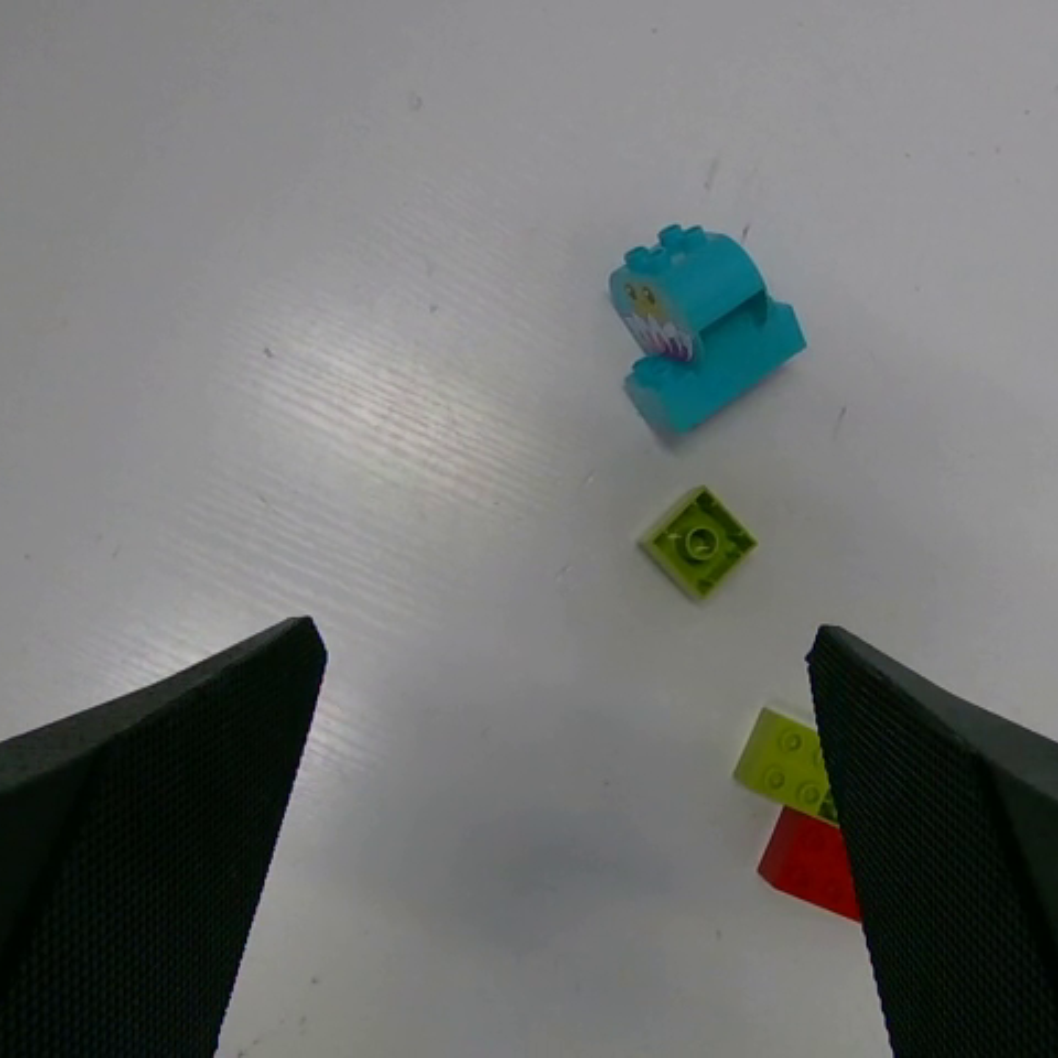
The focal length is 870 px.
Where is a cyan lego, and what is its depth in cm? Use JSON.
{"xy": [691, 296], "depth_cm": 29.6}
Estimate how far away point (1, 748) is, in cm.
8.5
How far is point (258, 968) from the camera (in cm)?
32.3
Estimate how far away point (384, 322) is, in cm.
33.7
